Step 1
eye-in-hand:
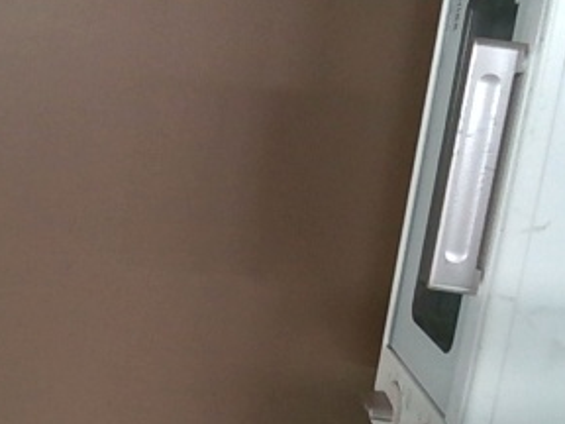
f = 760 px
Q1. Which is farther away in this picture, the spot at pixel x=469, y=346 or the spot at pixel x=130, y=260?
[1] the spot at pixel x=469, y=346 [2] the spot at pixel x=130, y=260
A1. [2]

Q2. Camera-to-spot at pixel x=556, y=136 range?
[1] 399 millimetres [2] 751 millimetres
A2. [1]

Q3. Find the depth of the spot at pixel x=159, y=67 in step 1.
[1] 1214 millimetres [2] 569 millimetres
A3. [2]

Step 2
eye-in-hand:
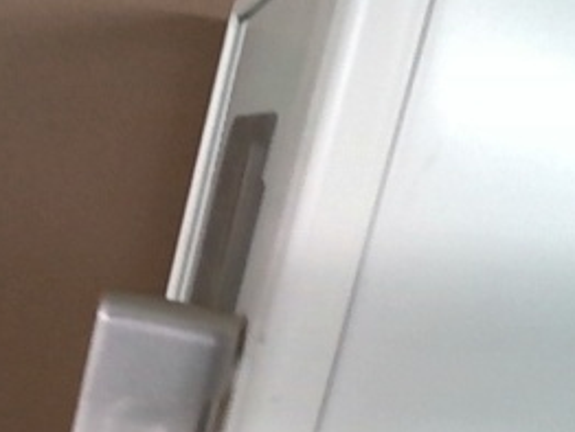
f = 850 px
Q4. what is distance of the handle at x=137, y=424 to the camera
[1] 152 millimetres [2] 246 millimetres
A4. [1]

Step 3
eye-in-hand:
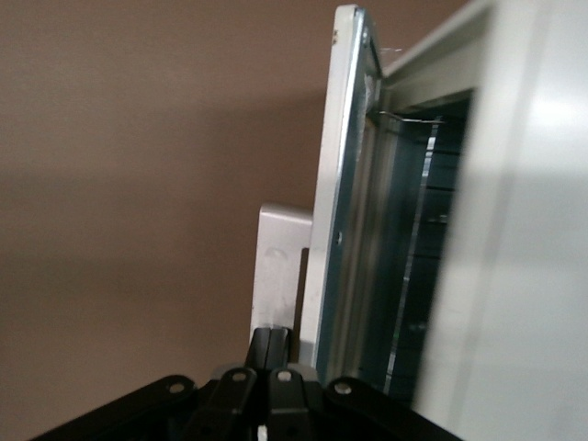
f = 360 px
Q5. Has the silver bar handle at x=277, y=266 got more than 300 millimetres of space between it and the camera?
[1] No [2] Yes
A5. [1]

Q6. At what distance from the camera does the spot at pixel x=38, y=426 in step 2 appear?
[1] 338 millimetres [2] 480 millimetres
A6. [1]

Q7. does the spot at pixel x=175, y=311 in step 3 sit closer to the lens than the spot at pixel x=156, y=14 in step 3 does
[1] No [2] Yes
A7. [1]

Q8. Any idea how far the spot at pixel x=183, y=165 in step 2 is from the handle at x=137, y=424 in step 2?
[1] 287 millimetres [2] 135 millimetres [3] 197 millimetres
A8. [3]

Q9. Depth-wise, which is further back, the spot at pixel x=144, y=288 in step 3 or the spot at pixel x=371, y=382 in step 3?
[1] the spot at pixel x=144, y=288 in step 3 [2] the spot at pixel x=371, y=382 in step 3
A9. [1]

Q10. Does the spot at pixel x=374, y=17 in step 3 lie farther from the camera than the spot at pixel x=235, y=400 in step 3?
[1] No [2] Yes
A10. [2]

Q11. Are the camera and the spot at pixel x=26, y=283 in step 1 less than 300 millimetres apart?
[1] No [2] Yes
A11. [1]

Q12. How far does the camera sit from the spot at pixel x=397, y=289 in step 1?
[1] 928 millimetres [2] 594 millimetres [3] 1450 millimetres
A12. [2]

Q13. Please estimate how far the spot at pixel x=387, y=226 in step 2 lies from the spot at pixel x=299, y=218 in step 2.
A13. 14 millimetres

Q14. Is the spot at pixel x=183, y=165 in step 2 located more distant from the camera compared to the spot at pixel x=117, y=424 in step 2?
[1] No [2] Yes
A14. [2]

